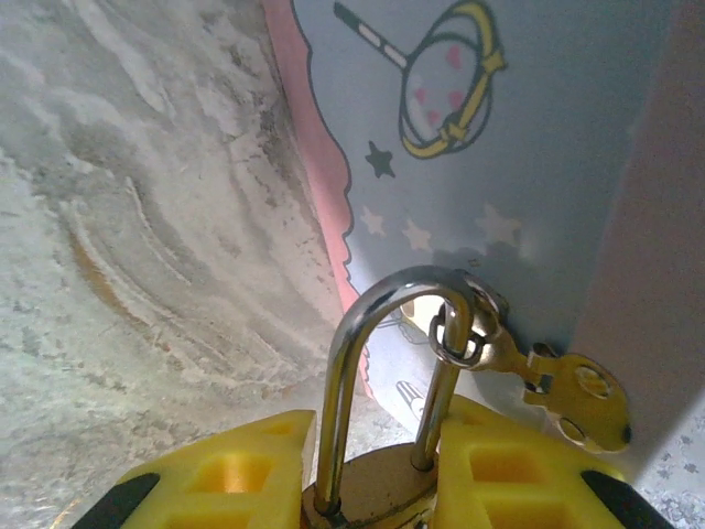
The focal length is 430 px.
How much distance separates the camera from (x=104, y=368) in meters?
0.08

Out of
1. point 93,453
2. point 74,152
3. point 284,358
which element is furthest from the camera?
point 284,358

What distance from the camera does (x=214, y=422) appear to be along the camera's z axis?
0.350 ft

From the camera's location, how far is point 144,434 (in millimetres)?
93

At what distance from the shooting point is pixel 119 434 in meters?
0.09

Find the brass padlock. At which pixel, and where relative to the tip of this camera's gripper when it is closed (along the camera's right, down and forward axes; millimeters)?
(377, 493), offset (2, 8, -12)

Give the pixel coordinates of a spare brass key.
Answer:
(573, 388)

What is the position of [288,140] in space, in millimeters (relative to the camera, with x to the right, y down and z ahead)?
(-14, -24, 84)

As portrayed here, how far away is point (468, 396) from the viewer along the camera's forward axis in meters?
0.09

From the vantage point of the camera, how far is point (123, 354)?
0.265 feet

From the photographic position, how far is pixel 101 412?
0.272ft

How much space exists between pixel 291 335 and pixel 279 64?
0.07m

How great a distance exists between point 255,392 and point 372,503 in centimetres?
4.6

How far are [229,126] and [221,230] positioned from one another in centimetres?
2.0

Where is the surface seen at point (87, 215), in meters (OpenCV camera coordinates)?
(-0.041, -0.008, 0.066)

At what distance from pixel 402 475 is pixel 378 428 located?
0.09 meters

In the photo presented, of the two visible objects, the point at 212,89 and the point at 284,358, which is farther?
the point at 284,358

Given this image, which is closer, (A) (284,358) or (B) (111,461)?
(B) (111,461)

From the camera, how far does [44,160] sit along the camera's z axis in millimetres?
59
